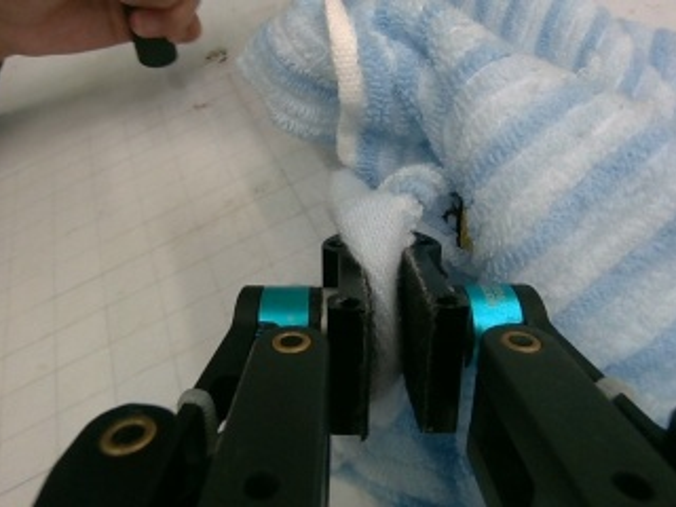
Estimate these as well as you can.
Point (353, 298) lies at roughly 8cm from the camera.
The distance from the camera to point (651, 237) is 10cm.
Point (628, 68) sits 17cm from the camera.
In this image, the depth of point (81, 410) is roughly 17cm.
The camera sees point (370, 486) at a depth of 11cm.
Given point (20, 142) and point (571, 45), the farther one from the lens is point (20, 142).
